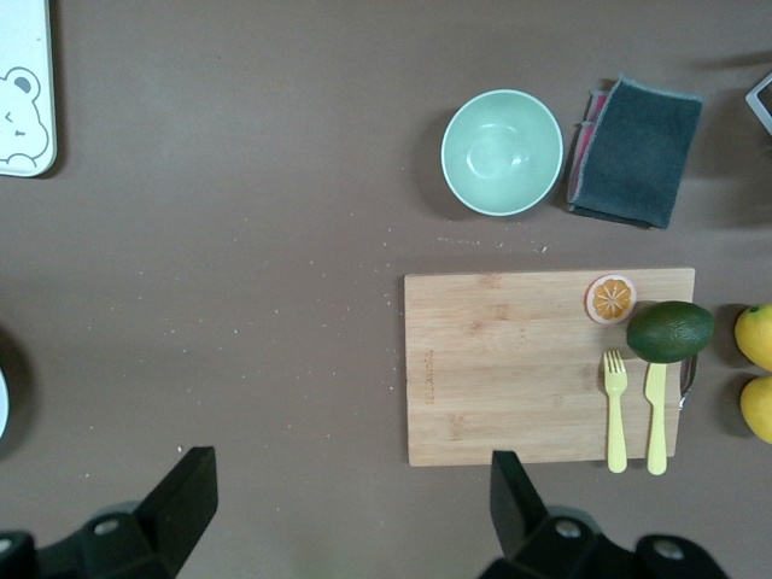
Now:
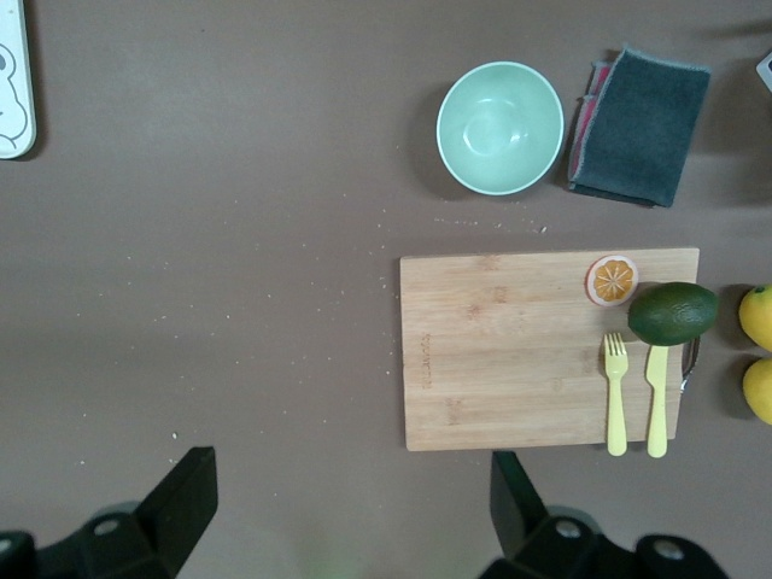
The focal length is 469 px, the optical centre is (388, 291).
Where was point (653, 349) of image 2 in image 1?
[651, 366]
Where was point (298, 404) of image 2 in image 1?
[302, 419]
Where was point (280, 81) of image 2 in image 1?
[291, 105]
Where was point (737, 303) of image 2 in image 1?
[733, 322]
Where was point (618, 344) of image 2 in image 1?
[617, 361]
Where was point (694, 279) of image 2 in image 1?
[690, 298]
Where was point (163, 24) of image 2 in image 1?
[181, 52]
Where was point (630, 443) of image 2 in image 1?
[630, 460]
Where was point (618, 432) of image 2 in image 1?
[618, 449]
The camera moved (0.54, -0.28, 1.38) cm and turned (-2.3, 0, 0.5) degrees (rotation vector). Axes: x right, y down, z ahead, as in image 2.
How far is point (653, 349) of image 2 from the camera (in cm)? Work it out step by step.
Same point in image 1: (651, 366)
Lens distortion: small
With the camera's turn undone = (651, 366) rotated by (2.3, 0, -0.5) degrees = (650, 345)
Disparity in y = 345 − 349 = -4 px, too small to triangulate
Depth ≈ 53.2 cm
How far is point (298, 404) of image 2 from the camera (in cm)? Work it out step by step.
Same point in image 1: (302, 419)
Lens distortion: small
With the camera's turn undone = (302, 419) rotated by (2.3, 0, -0.5) degrees = (304, 400)
Disparity in x = 304 − 298 = 6 px, too small to triangulate
Depth ≈ 56.7 cm
